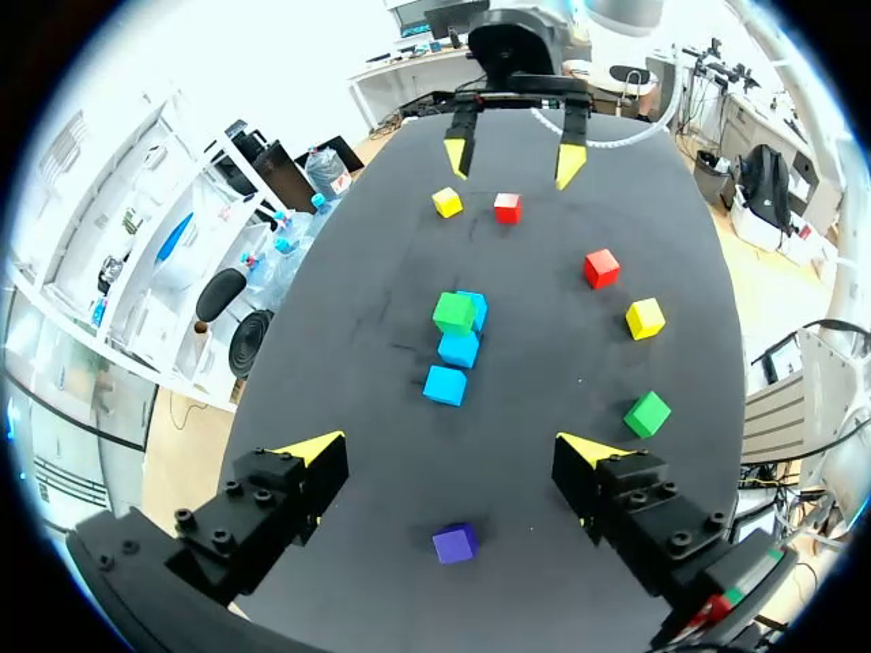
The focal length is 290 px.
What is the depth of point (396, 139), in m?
0.588
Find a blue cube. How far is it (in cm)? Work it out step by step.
Pixel: (445, 384)
Endpoints: (441, 402), (449, 369)
Apparent size = sqrt((449 - 441)^2 + (402 - 369)^2) = 34 px
Real size ≈ 3.2 cm
Depth = focal length * real size / apparent size = 290 * 3.2 / 34 = 27.3 cm
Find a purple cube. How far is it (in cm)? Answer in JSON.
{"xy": [455, 543], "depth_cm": 19.8}
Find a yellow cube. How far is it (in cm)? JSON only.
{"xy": [645, 319], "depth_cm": 23.5}
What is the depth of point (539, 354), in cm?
28.4
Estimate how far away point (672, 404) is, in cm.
22.0
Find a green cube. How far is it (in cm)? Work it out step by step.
Pixel: (455, 309)
Endpoints: (450, 333), (458, 294)
Apparent size = sqrt((458 - 450)^2 + (333 - 294)^2) = 40 px
Real size ≈ 3.7 cm
Depth = focal length * real size / apparent size = 290 * 3.7 / 40 = 26.8 cm
